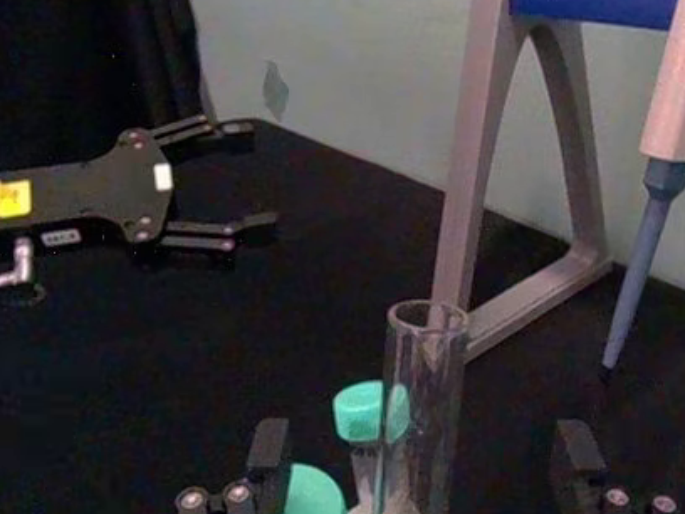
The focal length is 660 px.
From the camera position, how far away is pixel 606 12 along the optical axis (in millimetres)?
279

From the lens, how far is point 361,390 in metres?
0.22

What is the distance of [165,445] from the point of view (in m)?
0.38

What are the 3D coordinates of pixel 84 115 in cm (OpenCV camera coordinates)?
(-35.8, -19.9, 94.3)

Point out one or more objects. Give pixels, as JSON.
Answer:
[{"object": "tube", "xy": [422, 415]}]

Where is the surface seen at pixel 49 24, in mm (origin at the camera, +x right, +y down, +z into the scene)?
(-380, -304, 876)

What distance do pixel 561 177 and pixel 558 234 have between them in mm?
49

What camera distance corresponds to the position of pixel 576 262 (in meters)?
0.46

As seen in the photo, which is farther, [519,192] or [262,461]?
[519,192]

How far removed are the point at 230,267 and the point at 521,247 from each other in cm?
25.7

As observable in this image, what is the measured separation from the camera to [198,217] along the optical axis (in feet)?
2.07

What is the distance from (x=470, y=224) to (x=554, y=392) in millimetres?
108

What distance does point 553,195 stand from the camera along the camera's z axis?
1.694ft

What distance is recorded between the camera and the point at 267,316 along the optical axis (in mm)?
474

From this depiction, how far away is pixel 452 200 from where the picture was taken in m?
0.37

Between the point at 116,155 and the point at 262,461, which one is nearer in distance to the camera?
the point at 262,461

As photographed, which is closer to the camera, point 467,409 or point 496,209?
point 467,409

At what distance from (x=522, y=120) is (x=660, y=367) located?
0.22 meters
